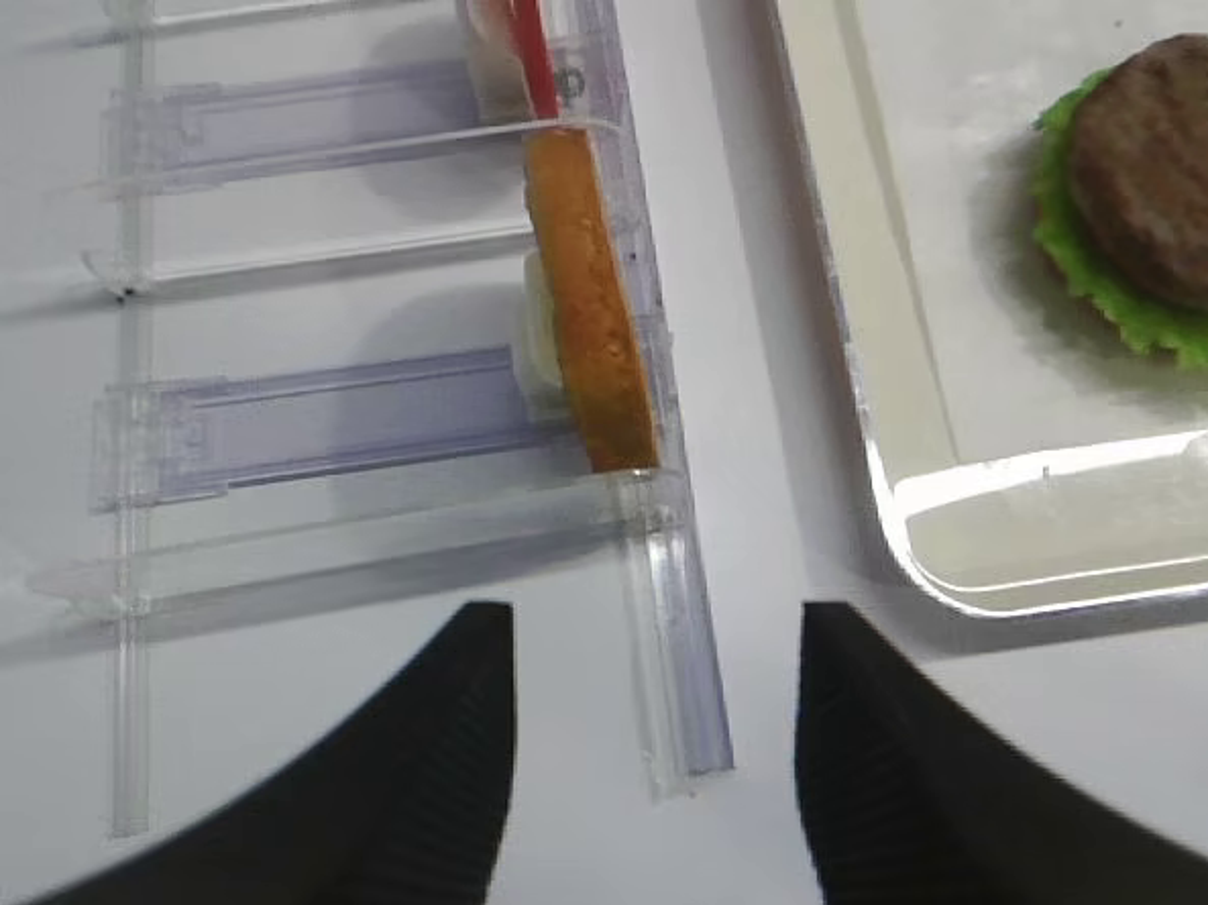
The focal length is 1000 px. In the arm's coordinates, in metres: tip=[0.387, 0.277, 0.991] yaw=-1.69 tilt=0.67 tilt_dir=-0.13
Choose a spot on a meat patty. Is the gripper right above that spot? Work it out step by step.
Meat patty: pixel (1188, 141)
Where the gripper would land: (650, 717)
Offset right in the image ≈ 0.163 m
Offset up in the image ≈ 0.166 m
Image right, in the arm's axes = (cos(yaw), sin(yaw)) = (cos(-1.69), sin(-1.69)) = (-0.119, -0.993)
Image up, in the arm's axes = (-sin(yaw), cos(yaw)) = (0.993, -0.119)
Move = offset right * image right + offset up * image up = 0.163 * (-0.119, -0.993) + 0.166 * (0.993, -0.119) = (0.145, -0.182) m
Target = tip + move = (0.387, 0.277) + (0.145, -0.182) = (0.532, 0.095) m
Length of the move = sqrt(0.145^2 + (-0.182)^2) = 0.233 m
Lined up (within 0.02 m)? 0.233 >= 0.02, so no
